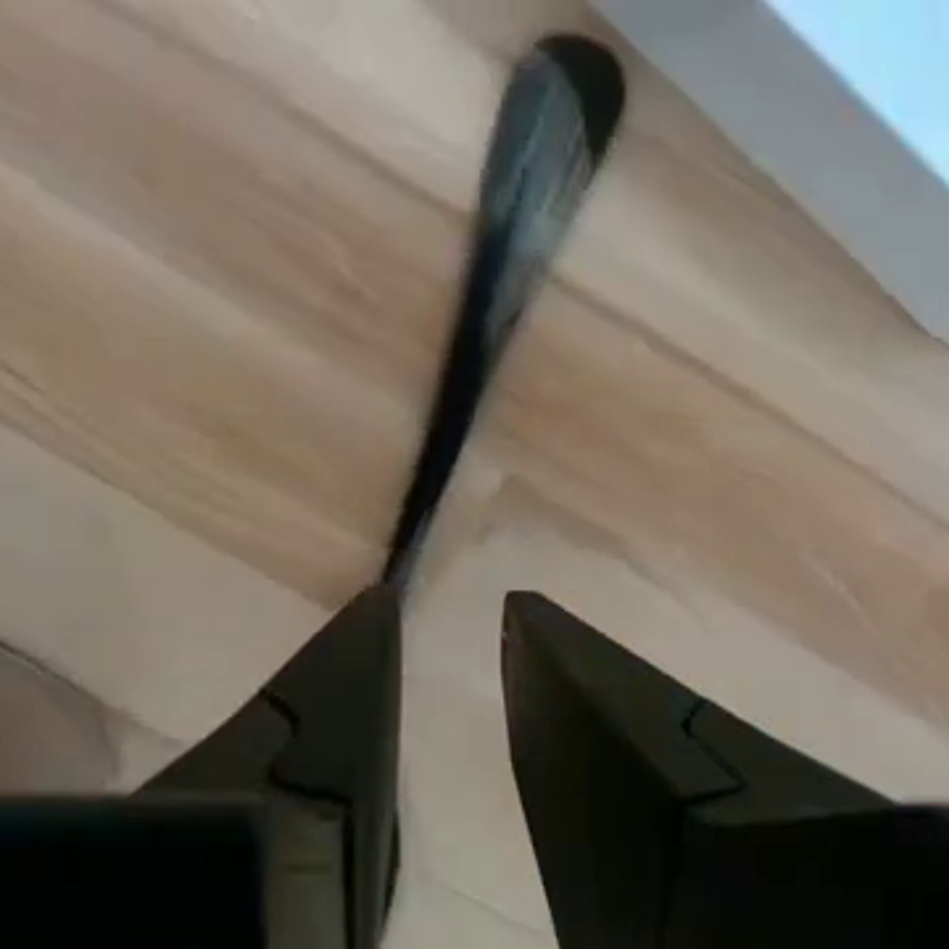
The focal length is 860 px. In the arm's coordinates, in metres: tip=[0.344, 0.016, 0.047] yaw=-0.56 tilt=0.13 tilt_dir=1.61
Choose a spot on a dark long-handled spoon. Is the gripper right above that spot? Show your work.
Dark long-handled spoon: at (486, 291)
Going straight down, the gripper lands at: (453, 503)
Gap right in the image ≈ 0.006 m
Gap up in the image ≈ 0.040 m
Image right, in the arm's axes = (cos(yaw), sin(yaw)) = (cos(-0.56), sin(-0.56)) = (0.847, -0.531)
Image up, in the arm's axes = (-sin(yaw), cos(yaw)) = (0.531, 0.847)
Move = gap right × image right + gap up × image up = 0.006 × (0.847, -0.531) + 0.040 × (0.531, 0.847) = (0.026, 0.031) m
Target = tip + move = (0.344, 0.016) + (0.026, 0.031) = (0.370, 0.047) m
Length of the move = √(0.026² + 0.031²) = 0.040 m
Lined up (within 0.02 m)? 0.040 ≥ 0.02, so no
